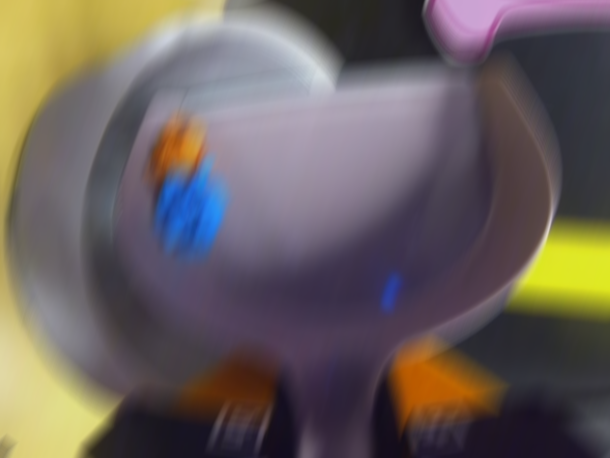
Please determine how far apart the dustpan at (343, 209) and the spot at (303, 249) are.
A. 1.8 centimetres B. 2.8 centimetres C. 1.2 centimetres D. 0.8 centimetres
B. 2.8 centimetres
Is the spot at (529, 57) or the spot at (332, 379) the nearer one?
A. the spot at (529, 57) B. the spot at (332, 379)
B. the spot at (332, 379)
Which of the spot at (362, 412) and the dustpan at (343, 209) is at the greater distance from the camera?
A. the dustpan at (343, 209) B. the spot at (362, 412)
A. the dustpan at (343, 209)
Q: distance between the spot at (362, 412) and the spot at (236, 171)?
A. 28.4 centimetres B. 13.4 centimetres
B. 13.4 centimetres
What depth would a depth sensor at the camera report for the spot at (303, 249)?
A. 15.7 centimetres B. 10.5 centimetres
A. 15.7 centimetres
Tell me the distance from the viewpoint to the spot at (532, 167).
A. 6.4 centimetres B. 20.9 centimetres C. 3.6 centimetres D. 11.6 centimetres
D. 11.6 centimetres
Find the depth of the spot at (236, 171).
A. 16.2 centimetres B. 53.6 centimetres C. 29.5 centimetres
A. 16.2 centimetres
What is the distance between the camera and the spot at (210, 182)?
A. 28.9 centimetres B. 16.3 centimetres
B. 16.3 centimetres
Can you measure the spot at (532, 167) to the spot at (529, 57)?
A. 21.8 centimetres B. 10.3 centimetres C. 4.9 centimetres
A. 21.8 centimetres
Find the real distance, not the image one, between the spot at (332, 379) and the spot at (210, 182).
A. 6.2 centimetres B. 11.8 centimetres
B. 11.8 centimetres
